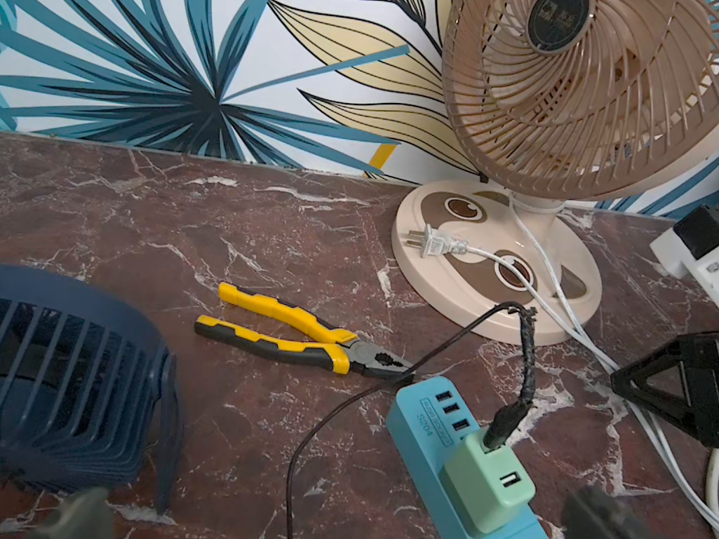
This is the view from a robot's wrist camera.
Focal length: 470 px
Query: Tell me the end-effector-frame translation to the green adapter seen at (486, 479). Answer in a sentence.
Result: The TCP reaches the green adapter seen at (486, 479) after a tool-frame translation of 82 mm to the right, 137 mm down and 111 mm forward.
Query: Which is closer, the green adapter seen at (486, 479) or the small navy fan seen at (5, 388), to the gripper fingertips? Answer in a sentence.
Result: The small navy fan is nearest.
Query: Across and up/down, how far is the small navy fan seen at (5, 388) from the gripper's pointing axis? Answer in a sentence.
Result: You'd move 134 mm to the left and 49 mm down.
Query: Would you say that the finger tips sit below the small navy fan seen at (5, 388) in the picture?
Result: Yes.
